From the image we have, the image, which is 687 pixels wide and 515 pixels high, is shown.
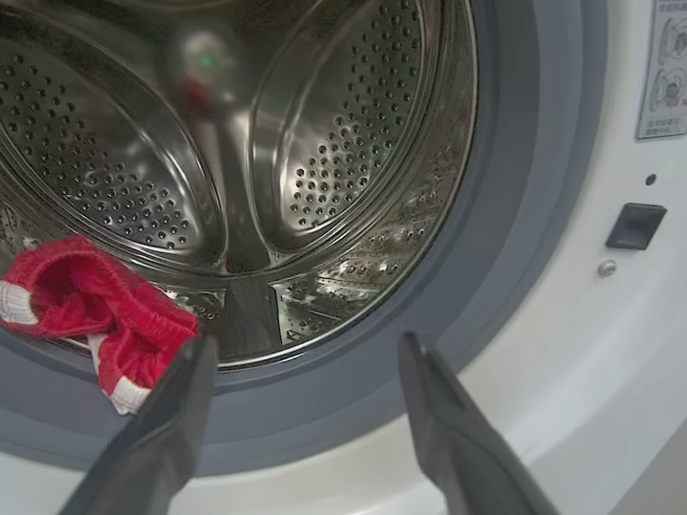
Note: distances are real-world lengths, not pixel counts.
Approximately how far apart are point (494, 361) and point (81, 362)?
0.239m

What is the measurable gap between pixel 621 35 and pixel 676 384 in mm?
196

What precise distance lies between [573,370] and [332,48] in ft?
1.035

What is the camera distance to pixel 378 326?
11.15 inches

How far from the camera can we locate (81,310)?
27.4 centimetres

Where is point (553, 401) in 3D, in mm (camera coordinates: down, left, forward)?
(83, -120, 272)

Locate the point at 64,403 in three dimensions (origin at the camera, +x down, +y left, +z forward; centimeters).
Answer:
(7.9, 15.1, 23.7)

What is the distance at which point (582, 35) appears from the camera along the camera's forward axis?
0.172 metres

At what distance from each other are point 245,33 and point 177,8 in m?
0.058

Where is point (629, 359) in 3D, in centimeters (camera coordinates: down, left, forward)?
(5.4, -15.1, 25.4)

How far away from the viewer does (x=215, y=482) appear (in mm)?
269

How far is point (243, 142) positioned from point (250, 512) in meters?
0.331

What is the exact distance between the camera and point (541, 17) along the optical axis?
0.166m

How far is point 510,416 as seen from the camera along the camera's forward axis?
280mm

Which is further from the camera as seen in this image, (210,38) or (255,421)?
(210,38)

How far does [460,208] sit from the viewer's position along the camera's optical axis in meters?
0.241

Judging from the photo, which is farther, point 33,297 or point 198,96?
point 198,96

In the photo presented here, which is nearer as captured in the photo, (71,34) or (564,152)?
(564,152)

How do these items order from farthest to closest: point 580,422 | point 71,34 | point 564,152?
point 71,34, point 580,422, point 564,152

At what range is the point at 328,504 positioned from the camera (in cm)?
29.6

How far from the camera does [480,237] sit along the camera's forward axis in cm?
22.8

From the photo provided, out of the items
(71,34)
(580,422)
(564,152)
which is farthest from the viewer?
(71,34)

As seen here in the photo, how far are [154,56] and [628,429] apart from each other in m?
0.454
